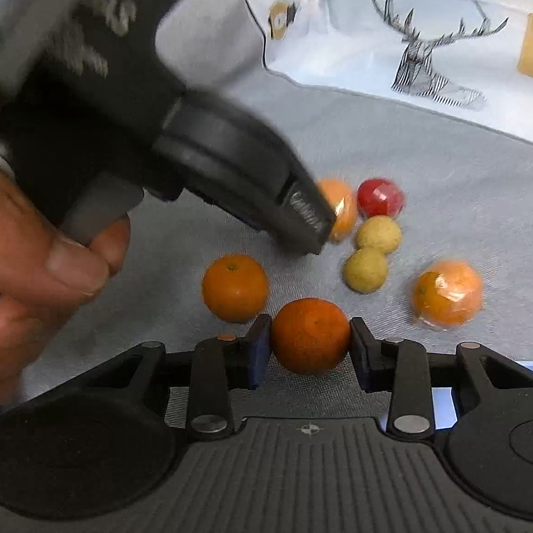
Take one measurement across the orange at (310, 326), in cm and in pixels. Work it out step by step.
Actual span ≈ 3.0 cm
Edge pixels: (310, 298), (310, 374)
Span in pixels = 374 − 298 = 76 px
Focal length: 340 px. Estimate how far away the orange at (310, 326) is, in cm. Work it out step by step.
Depth = focal length × actual span ÷ span in pixels = 340 × 3.0 ÷ 76 = 13.4 cm
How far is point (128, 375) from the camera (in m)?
0.076
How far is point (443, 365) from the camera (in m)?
0.087
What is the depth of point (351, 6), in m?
0.419
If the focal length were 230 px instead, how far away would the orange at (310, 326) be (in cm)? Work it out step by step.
Depth = focal length × actual span ÷ span in pixels = 230 × 3.0 ÷ 76 = 9.1 cm
